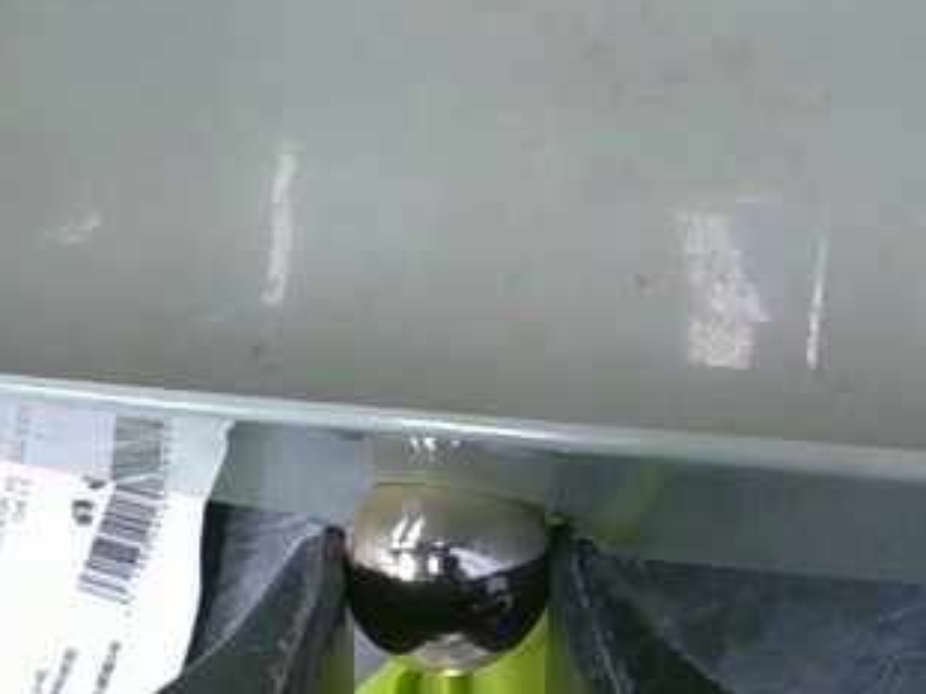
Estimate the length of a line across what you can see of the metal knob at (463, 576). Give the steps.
True span ≈ 2.0 cm
Endpoints: (349, 576), (546, 576)
Apparent span = 546 − 349 = 197 px
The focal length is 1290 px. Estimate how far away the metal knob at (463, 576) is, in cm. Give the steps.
Distance from the camera = focal length × true span / apparent span = 1290 × 2.0 / 197 = 13.1 cm
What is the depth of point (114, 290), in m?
0.192
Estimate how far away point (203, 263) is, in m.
0.194
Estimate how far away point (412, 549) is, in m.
0.128
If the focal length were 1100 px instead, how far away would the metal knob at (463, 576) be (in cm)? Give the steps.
Distance from the camera = focal length × true span / apparent span = 1100 × 2.0 / 197 = 11.2 cm
